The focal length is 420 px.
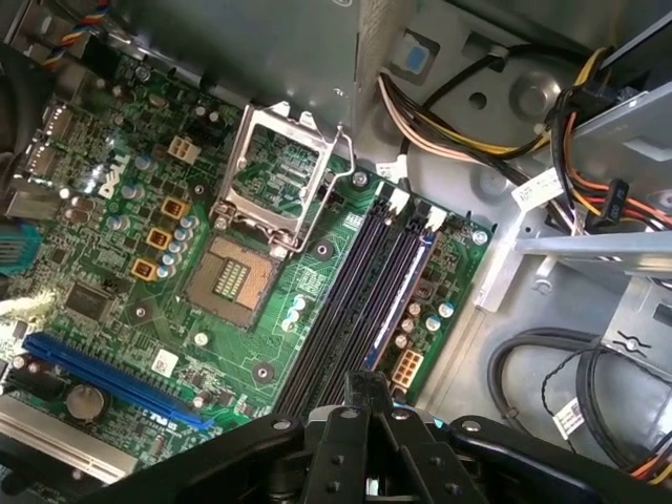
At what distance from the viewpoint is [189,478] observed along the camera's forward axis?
0.266 ft

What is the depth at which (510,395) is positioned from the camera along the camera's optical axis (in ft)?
0.80

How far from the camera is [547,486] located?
86mm

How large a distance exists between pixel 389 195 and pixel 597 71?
11.2cm

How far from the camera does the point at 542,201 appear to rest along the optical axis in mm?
202

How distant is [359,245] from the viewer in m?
0.22

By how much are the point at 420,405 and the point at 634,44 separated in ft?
0.66

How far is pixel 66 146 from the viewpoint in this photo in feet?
0.75

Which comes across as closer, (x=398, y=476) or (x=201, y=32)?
(x=398, y=476)

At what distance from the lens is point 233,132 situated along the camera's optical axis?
0.23 meters

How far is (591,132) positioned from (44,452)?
31.3 centimetres

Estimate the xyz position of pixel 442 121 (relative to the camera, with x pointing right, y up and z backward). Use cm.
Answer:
(5.8, 7.3, -22.5)

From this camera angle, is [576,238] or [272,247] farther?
[272,247]

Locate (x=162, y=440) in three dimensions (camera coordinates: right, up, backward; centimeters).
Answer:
(-9.7, -10.3, -23.0)

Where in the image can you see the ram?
(399,292)

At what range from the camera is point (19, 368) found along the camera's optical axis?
21.9cm

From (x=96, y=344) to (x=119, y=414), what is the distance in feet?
0.14
